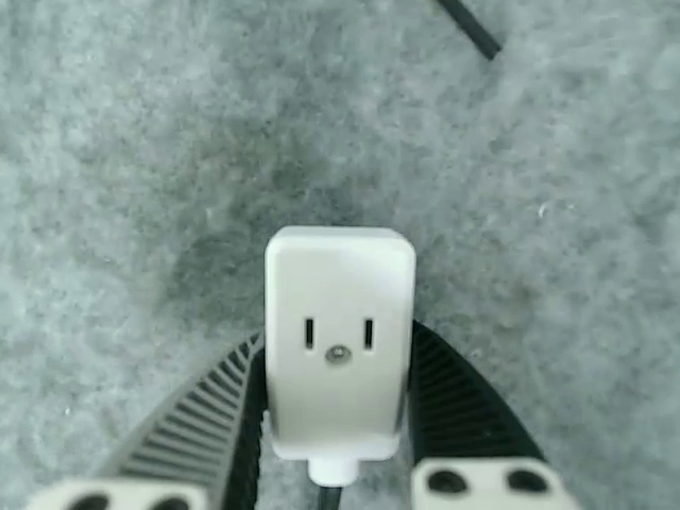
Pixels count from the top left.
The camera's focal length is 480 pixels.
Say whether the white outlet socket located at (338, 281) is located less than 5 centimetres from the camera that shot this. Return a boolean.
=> False
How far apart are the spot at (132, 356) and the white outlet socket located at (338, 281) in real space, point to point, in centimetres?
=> 8.1
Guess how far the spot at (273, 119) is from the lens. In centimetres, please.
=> 11.9
